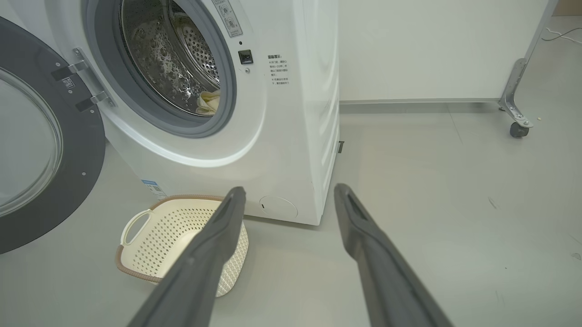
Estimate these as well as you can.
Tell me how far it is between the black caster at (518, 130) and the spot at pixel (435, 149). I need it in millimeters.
282mm
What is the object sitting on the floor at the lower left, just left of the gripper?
a cream basket with brown rim
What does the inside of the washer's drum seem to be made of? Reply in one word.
metal
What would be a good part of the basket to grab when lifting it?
its handle or rim
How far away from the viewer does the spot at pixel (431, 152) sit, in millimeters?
774mm
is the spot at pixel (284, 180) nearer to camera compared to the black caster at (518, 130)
yes
